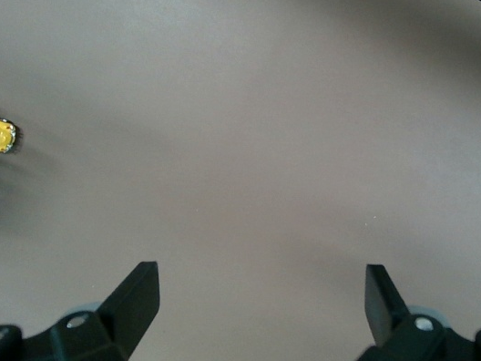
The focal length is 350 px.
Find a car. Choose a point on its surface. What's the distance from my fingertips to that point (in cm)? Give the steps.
Where the fingertips would meet: at (265, 272), depth: about 16.4 cm
Car: at (5, 130), depth: about 49.2 cm
Forward = object depth - fingertip depth = 49.2 - 16.4 = 32.8 cm
Right of the fingertips: about -38.7 cm
Down from the fingertips: about -7.8 cm
Total distance = sqrt(forward^2 + right^2 + down^2) = sqrt(32.8^2 + (-38.7)^2 + (-7.8)^2) = 51.3 cm
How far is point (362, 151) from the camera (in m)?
0.507
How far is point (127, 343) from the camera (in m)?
0.120
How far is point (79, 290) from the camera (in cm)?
52.7
